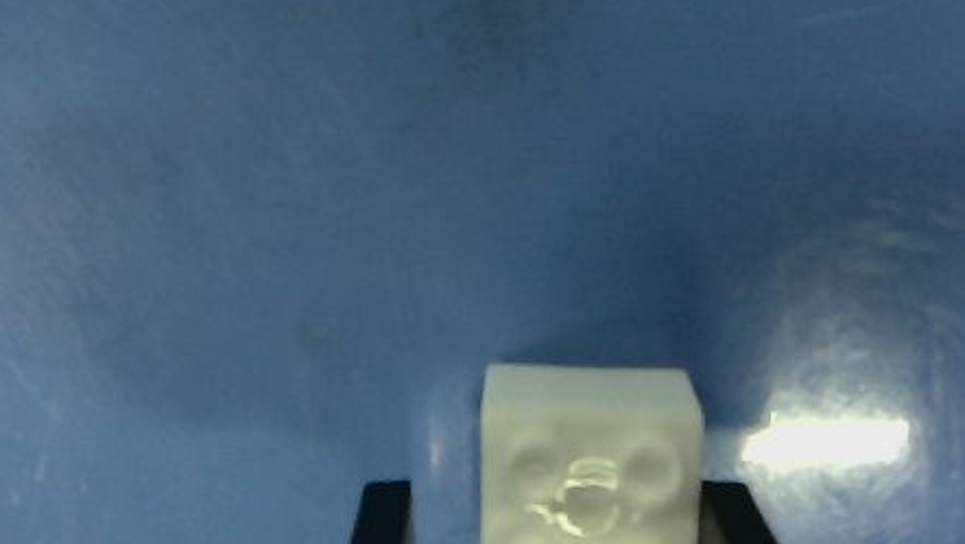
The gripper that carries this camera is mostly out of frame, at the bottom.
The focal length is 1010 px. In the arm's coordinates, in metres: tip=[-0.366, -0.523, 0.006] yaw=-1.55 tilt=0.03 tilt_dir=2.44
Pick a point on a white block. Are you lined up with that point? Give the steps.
White block: pixel (586, 516)
Where the gripper would land: (564, 530)
Offset right in the image ≈ 0.003 m
Offset up in the image ≈ 0.009 m
Image right, in the arm's axes = (cos(yaw), sin(yaw)) = (cos(-1.55), sin(-1.55)) = (0.021, -1.000)
Image up, in the arm's axes = (-sin(yaw), cos(yaw)) = (1.000, 0.021)
Move = offset right × image right + offset up × image up = 0.003 × (0.021, -1.000) + 0.009 × (1.000, 0.021) = (0.009, -0.003) m
New position = tip + move = (-0.366, -0.523) + (0.009, -0.003) = (-0.357, -0.526) m
Length of the move = √(0.009² + (-0.003)²) = 0.009 m
Lined up (within 0.02 m)? 0.009 < 0.02, so yes
